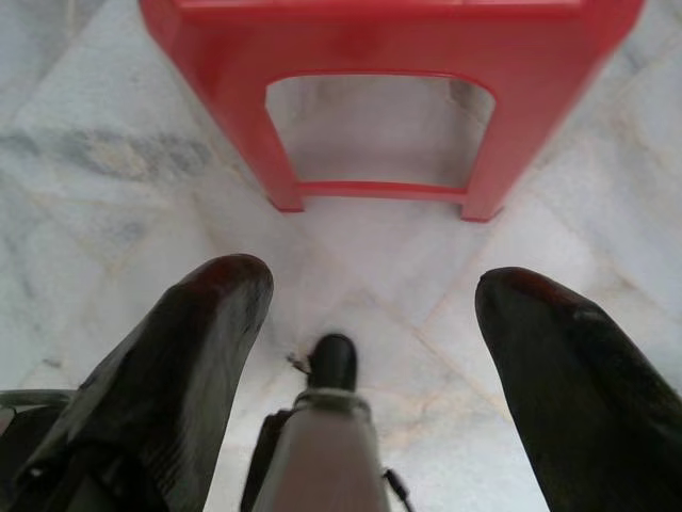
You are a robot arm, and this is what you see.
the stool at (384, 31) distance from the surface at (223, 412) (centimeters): 20
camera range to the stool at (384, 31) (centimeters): 22
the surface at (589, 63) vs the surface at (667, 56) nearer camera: surface at (589, 63)
